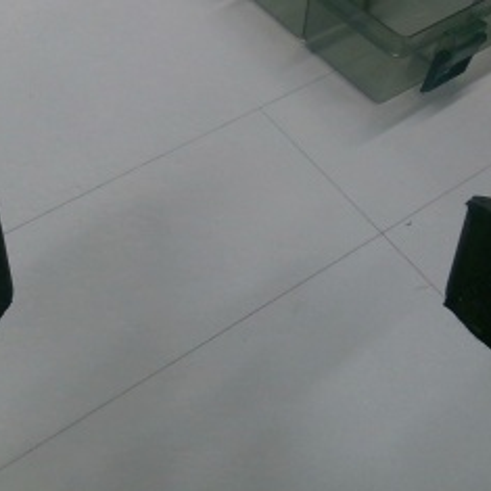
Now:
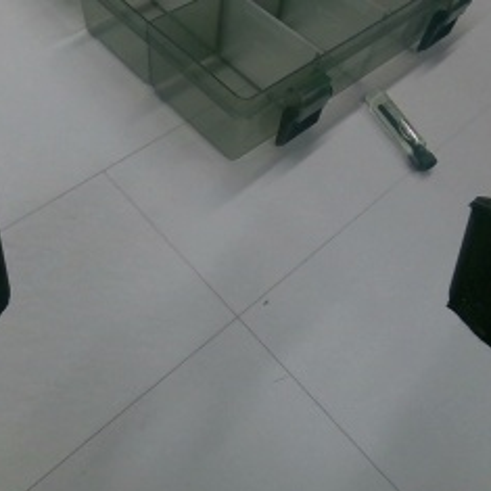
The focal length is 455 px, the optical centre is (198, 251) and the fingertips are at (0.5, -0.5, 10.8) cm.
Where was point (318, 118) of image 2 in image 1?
[466, 68]
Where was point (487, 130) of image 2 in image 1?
out of view
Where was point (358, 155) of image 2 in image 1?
out of view
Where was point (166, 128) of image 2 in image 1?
[315, 76]
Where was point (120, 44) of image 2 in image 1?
[276, 3]
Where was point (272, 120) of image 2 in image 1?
[423, 64]
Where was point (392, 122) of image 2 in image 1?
out of view
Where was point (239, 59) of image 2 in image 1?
[388, 16]
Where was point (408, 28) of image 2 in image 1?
out of view
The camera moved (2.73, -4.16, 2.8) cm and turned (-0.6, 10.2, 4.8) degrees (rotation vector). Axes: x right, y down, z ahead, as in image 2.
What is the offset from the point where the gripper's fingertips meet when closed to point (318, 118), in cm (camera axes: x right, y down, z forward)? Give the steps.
In image 1: (466, 68)
Lens distortion: small
Corrected for the turn = (466, 68) rotated by (0.6, -10.2, -4.8) degrees = (353, 60)
Shift in y = 60 - 118 = -58 px
Pixels from centre = 60 - 251 = -191 px
Depth = (focal length * move down - pixels from centre * move ahead) / shift = (455 * (-4.16) - (-191) * 2.8) / (-58) = (-1892.8 - (-534.8)) / (-58) = -1358 / (-58) = 23.4 cm
Right of the camera = (x - centre x) * depth / focal length = (318 - 198) * 23.4 / 455 = 6.2 cm
Down from the camera = (y - centre y) * depth / focal length = (118 - 251) * 23.4 / 455 = -6.8 cm
From the fingertips = (right, down, depth) - fingertips = (6.2, -6.8, 23.4) - (0.5, -0.5, 10.8) = (5.7, -6.3, 12.6) cm
Between the fingers? no
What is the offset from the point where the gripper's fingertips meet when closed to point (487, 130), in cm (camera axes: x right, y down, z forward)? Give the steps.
In image 1: out of view, so can't triangulate
Depth ~ 24.0 cm
Right of the camera ~ 15.4 cm
Down from the camera ~ -6.4 cm
From the fingertips = (right, down, depth) - fingertips = (15.4, -6.4, 24.0) - (0.5, -0.5, 10.8) = (14.9, -5.9, 13.2) cm
Between the fingers? no
